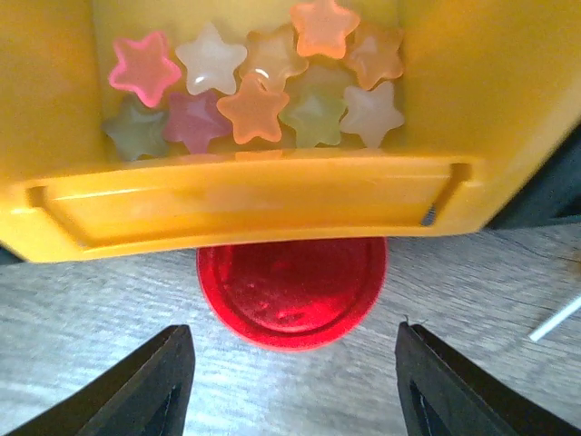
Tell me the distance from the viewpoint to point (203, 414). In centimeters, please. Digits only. 13.2
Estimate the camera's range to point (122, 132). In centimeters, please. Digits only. 11.1
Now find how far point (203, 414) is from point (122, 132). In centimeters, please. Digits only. 10.5
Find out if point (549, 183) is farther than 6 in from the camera No
